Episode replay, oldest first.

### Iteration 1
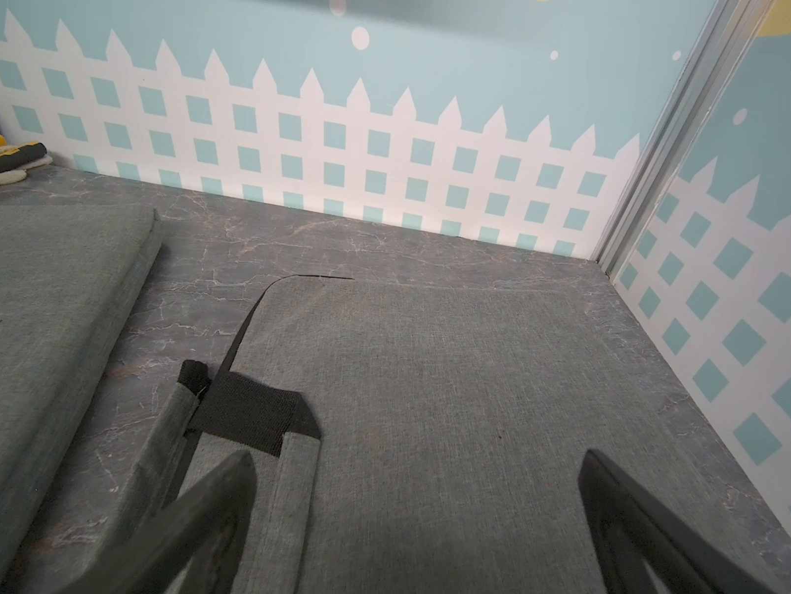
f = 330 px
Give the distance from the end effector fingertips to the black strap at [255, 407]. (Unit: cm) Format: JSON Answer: {"estimate_cm": 14.3}

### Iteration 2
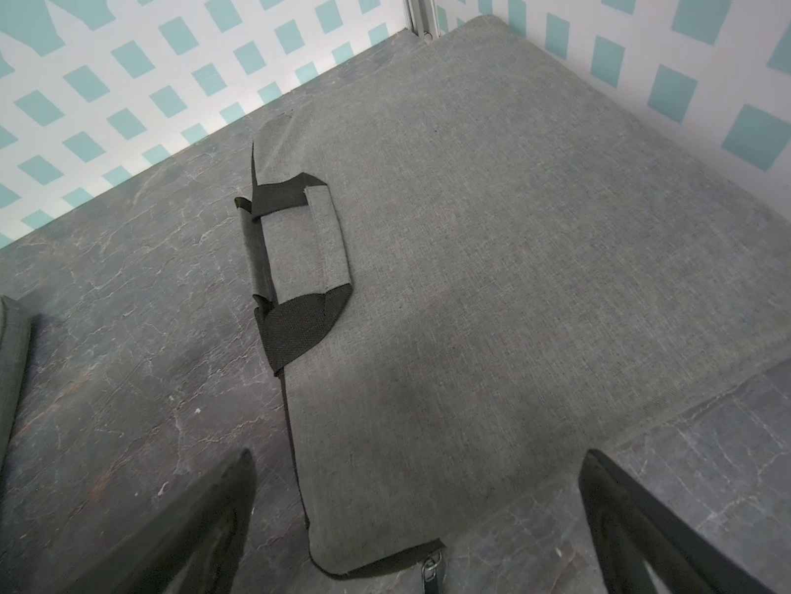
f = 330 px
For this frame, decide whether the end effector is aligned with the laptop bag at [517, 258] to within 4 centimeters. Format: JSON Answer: {"estimate": false}
